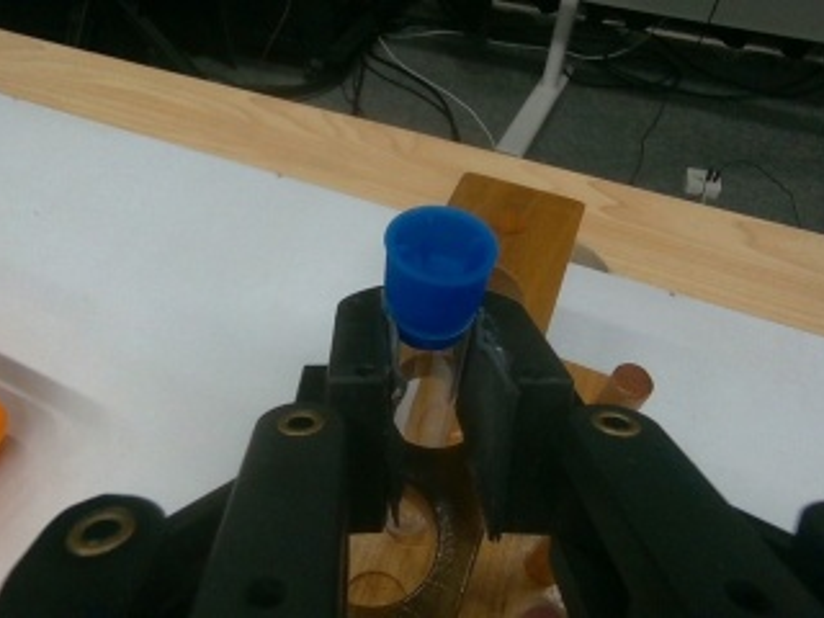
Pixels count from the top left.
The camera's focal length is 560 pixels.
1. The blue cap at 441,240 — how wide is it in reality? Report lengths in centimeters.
1.3 centimetres
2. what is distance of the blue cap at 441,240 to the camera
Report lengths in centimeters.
7.3 centimetres
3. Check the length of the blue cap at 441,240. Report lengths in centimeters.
2.0 centimetres
